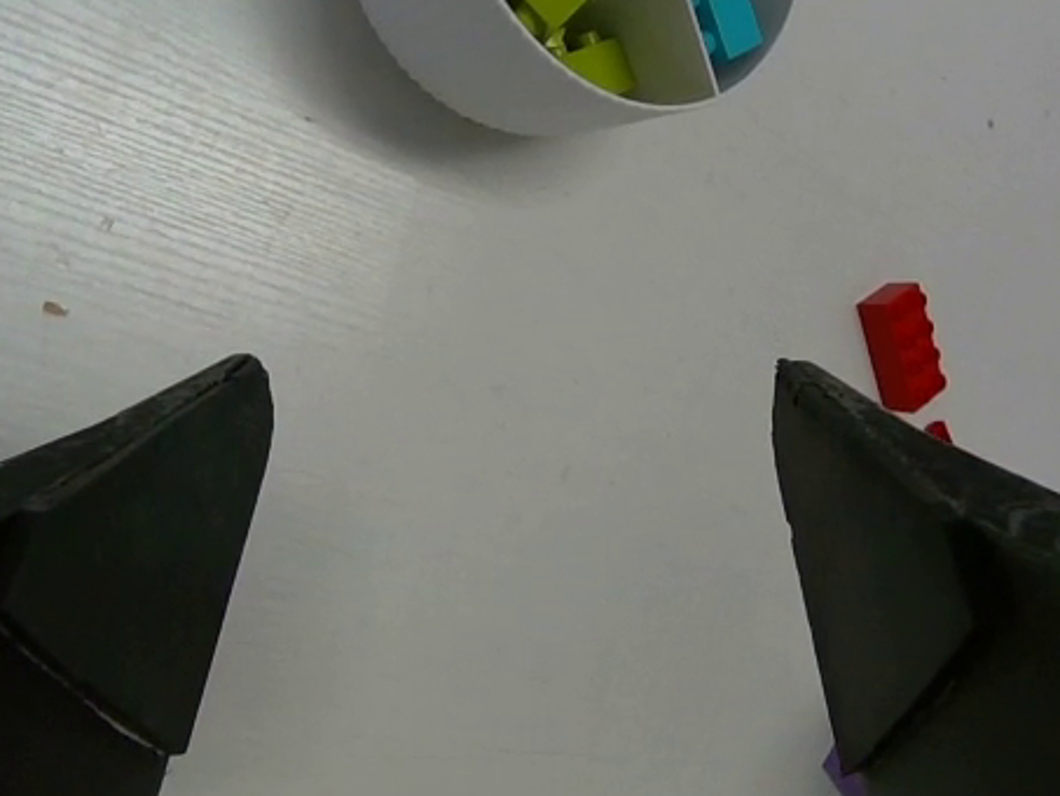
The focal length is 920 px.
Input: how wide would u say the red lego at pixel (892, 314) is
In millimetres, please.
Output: Roughly 35 millimetres.
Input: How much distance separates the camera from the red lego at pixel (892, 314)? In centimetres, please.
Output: Roughly 48.0 centimetres.
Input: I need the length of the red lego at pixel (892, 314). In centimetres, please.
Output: Roughly 6.9 centimetres.
